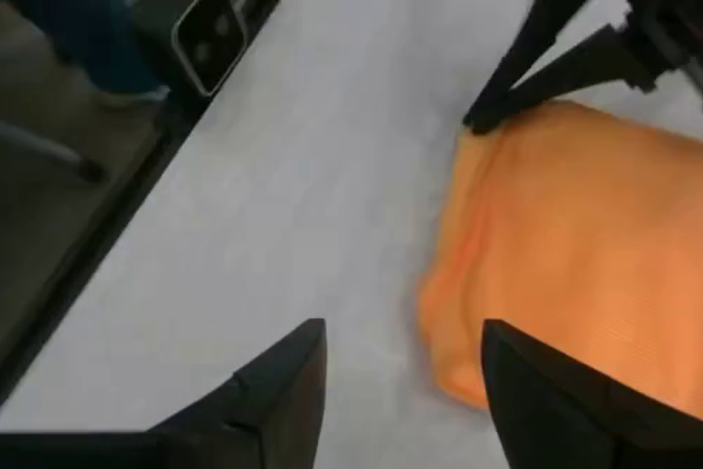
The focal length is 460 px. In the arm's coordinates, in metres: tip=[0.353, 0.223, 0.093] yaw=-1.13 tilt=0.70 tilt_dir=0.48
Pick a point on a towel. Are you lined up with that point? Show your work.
Towel: pixel (617, 242)
Going straight down, the gripper lands at: (396, 375)
Error right in the picture ≈ 0.107 m
Error up in the picture ≈ 0.062 m
Picture right, in the arm's axes = (cos(yaw), sin(yaw)) = (cos(-1.13), sin(-1.13)) = (0.427, -0.904)
Picture up, in the arm's axes = (-sin(yaw), cos(yaw)) = (0.904, 0.427)
Move = error right * picture right + error up * picture up = 0.107 * (0.427, -0.904) + 0.062 * (0.904, 0.427) = (0.102, -0.070) m
Target = tip + move = (0.353, 0.223) + (0.102, -0.070) = (0.455, 0.153) m
Length of the move = sqrt(0.102^2 + (-0.070)^2) = 0.124 m
Lined up (within 0.02 m)? 0.124 >= 0.02, so no
